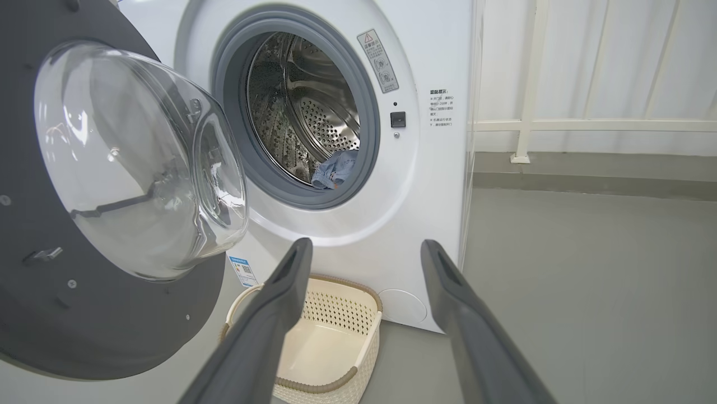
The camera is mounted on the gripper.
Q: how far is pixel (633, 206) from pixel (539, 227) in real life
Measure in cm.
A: approximately 35.8 cm
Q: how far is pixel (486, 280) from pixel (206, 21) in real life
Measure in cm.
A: approximately 77.4 cm
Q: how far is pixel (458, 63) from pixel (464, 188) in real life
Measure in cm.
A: approximately 16.3 cm
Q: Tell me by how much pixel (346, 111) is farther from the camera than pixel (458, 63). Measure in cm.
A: approximately 42.2 cm
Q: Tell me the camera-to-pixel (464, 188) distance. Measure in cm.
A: approximately 39.1 cm
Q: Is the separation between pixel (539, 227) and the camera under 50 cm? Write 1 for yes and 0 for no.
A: 0
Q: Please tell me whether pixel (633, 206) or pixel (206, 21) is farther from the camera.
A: pixel (633, 206)
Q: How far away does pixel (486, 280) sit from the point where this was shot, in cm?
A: approximately 68.1 cm
